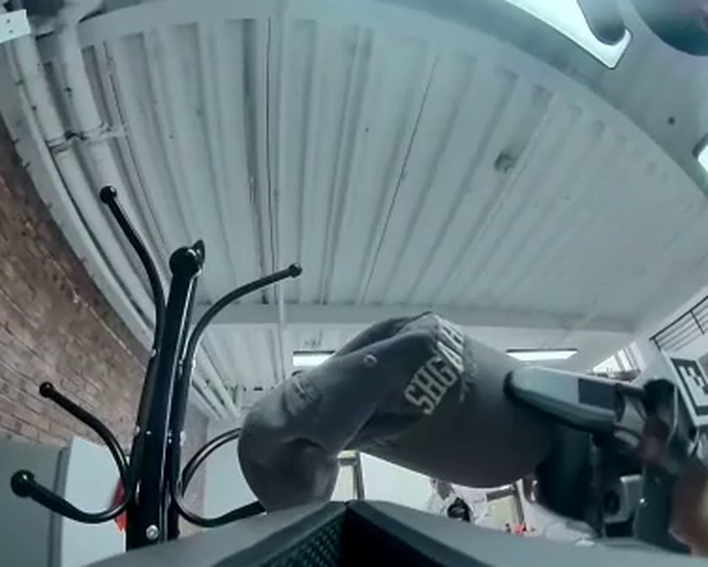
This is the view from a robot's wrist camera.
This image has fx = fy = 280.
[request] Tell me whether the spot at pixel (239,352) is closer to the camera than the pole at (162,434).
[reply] No.
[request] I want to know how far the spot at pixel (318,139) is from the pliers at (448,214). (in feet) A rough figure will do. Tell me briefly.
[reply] The camera can't see the pliers from here.
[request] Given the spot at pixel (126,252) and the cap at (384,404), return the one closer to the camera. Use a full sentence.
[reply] In the depth comparison of the spot at pixel (126,252) and the cap at (384,404), the closer one is the cap at (384,404).
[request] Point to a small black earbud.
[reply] I can't tell, because I don't see any small black earbud.
